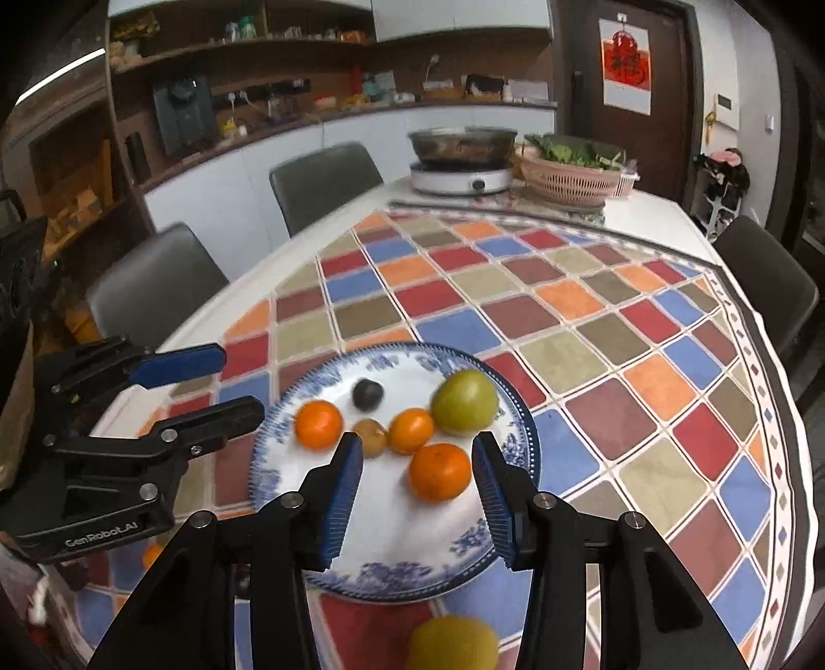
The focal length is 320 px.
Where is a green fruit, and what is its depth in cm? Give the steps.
Position in the image: (465, 403)
Edges: (441, 429), (490, 380)
Apparent span = sqrt((490 - 441)^2 + (429 - 380)^2) = 69 px
Physical span ≈ 4.8 cm
Distance = focal length * physical span / apparent span = 320 * 4.8 / 69 = 22.3 cm
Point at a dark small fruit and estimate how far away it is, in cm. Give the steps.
Position in the image: (367, 394)
Edges: (359, 409), (373, 381)
Apparent span = sqrt((373 - 359)^2 + (409 - 381)^2) = 31 px
Physical span ≈ 2.6 cm
Distance = focal length * physical span / apparent span = 320 * 2.6 / 31 = 26.8 cm
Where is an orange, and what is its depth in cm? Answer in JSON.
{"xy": [439, 471], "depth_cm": 18.4}
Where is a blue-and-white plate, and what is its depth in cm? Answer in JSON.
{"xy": [405, 550], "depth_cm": 17.4}
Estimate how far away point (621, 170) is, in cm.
46.7
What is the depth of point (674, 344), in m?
0.276
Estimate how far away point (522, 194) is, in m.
0.651
